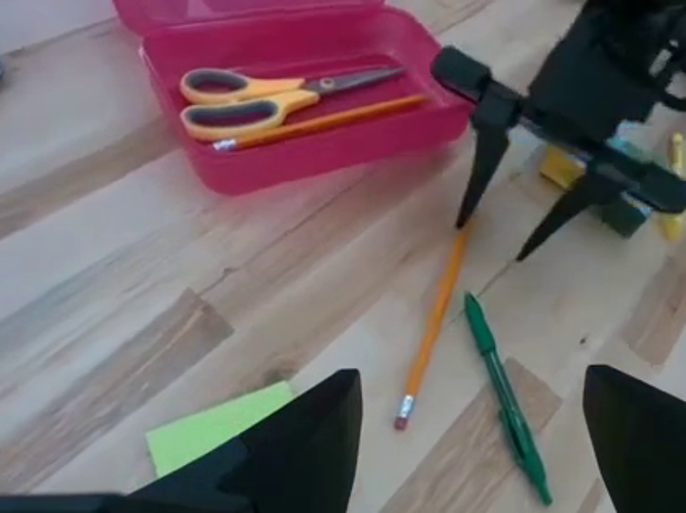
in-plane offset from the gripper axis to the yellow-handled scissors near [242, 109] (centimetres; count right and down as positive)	[-14.1, -5.3]
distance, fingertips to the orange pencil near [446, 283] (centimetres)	26.5
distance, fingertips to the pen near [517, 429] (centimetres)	23.4
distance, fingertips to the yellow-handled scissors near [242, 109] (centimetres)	34.7
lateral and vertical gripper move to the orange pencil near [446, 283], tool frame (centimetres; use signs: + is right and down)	[0.6, 6.2]
